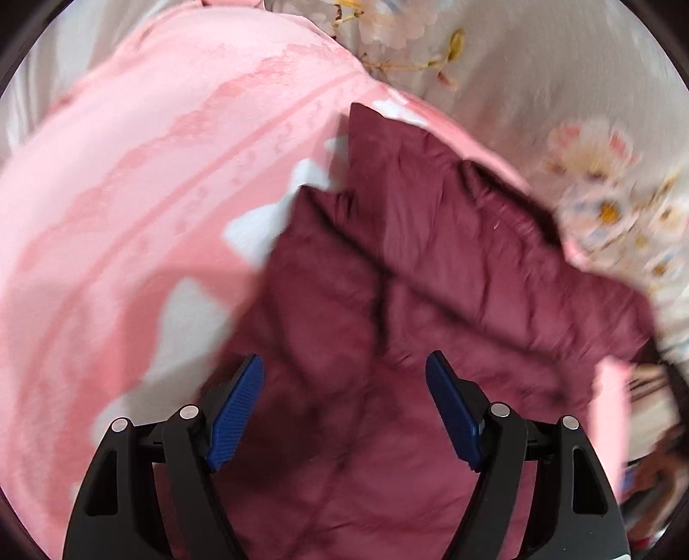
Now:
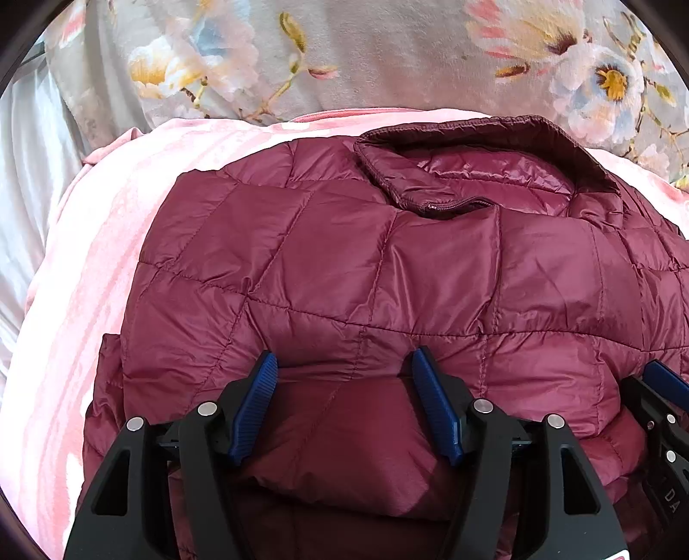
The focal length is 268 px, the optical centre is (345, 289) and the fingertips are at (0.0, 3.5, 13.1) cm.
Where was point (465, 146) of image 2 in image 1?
[507, 195]
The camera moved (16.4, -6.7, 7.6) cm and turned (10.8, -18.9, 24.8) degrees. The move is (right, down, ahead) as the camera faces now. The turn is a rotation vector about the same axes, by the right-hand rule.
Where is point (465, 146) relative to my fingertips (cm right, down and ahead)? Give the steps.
In image 1: (507, 195)
Lens distortion: too large to triangulate
Depth ≈ 20.0 cm
Right of the camera ≈ 10.8 cm
Down from the camera ≈ -13.0 cm
Offset = (right, down, depth) − fingertips = (10.8, -13.0, 20.0) − (0.0, 3.5, 13.1) = (10.8, -16.5, 6.9) cm
Between the fingers? no
